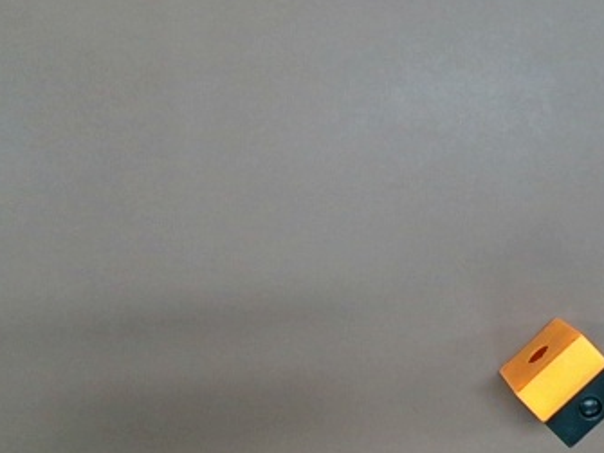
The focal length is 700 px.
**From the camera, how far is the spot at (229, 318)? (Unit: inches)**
~24.9 in

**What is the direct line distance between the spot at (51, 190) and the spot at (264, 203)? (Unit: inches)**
~7.5 in

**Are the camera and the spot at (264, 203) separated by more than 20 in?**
yes

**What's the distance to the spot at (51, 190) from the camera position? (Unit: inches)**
~25.2 in

